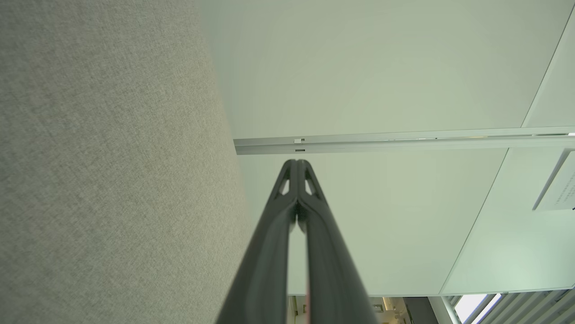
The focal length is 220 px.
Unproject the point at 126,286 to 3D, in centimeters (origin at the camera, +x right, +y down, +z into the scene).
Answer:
(-12.9, 10.6, 16.6)

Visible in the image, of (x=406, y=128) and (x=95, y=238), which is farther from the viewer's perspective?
(x=406, y=128)

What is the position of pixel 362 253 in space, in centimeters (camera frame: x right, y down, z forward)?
(37.0, 50.0, 108.2)

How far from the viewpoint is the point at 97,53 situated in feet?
0.484

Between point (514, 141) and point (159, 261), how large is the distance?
1070 millimetres

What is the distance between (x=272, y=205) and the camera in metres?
0.076

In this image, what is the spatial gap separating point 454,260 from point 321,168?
91.7 cm

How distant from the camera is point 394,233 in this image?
3.287 ft

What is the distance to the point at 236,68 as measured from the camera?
2.131ft

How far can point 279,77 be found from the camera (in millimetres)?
658

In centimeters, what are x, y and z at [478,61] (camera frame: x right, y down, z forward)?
(54.8, -26.5, 60.9)

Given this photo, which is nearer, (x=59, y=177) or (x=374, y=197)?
(x=59, y=177)

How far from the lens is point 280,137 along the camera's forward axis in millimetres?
768

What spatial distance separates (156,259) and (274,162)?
64.0 cm

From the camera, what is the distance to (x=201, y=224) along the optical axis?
28.3 centimetres

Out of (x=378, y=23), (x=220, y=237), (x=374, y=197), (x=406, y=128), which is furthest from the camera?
(x=374, y=197)

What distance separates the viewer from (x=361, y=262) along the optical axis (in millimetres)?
1114

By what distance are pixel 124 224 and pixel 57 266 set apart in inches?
1.94

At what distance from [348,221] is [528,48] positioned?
82.9 cm

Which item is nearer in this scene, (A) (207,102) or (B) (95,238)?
(B) (95,238)

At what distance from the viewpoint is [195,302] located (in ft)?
0.854

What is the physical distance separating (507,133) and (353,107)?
21.75 inches

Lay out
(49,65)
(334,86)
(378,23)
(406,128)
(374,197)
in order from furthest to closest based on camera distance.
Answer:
(374,197) → (406,128) → (334,86) → (378,23) → (49,65)
